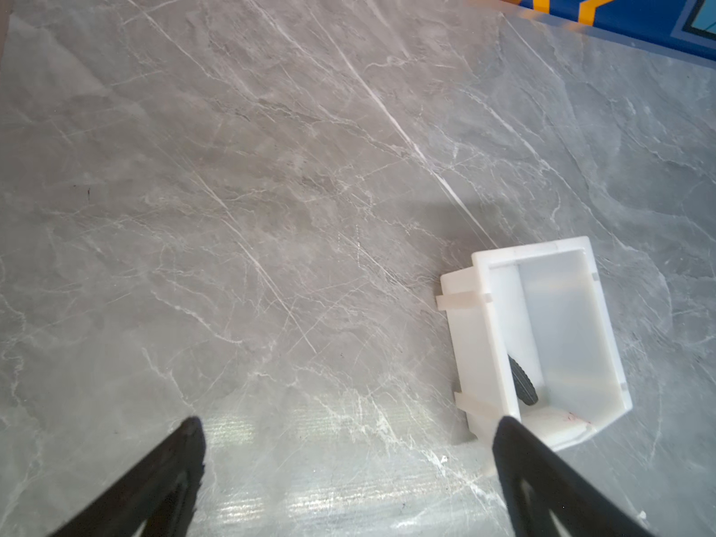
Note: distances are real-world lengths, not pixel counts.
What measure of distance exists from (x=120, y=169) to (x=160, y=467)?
27.7 cm

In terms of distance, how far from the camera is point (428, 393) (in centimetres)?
29.9

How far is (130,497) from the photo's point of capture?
63mm

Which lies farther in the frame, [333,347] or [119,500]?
[333,347]

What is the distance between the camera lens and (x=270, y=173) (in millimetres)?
291

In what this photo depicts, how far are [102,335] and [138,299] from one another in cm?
3.5

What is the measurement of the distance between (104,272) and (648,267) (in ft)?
1.986

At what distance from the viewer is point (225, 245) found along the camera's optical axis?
0.271 metres

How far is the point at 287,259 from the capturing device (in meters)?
0.283

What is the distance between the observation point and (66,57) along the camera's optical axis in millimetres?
260

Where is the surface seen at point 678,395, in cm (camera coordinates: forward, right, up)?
(37.8, 39.2, -14.5)

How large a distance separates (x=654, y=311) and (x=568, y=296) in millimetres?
213

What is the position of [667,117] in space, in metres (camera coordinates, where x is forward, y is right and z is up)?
(0.452, 0.460, 0.210)

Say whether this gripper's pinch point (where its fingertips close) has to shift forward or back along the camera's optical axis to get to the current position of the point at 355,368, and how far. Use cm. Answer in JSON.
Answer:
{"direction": "forward", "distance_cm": 19.0}

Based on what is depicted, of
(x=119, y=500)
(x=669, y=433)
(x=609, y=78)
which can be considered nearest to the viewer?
(x=119, y=500)

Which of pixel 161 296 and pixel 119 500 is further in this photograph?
pixel 161 296

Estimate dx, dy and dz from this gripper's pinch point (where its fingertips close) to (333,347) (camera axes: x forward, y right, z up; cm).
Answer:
(18.8, -2.1, -1.9)

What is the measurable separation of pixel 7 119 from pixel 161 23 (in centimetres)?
15.3

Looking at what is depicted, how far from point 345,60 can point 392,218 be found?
174mm

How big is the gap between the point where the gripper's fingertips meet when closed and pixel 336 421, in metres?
0.196

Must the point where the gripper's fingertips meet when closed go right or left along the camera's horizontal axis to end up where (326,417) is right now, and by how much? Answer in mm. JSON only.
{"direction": "left", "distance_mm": 26}

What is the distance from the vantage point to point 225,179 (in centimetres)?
28.0

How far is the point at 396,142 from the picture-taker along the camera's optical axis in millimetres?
331

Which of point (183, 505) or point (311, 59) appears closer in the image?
point (183, 505)

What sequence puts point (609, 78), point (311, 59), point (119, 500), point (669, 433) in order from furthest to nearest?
point (609, 78)
point (669, 433)
point (311, 59)
point (119, 500)

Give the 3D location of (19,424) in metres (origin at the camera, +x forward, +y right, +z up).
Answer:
(0.218, -0.249, -0.107)

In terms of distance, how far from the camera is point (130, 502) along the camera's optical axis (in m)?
0.062
